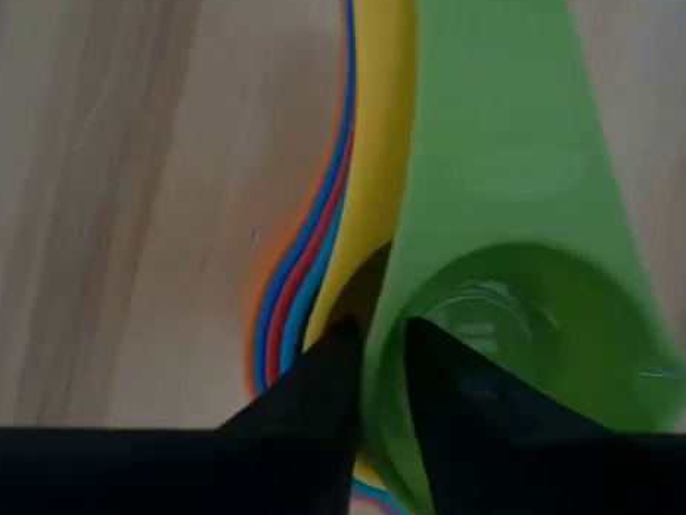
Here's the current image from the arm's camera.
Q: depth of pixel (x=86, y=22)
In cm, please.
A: 13.3 centimeters
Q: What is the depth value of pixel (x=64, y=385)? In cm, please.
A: 14.4 centimeters
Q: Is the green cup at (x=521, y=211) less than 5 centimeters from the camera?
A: no
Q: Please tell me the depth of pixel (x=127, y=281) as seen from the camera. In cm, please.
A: 14.5 centimeters
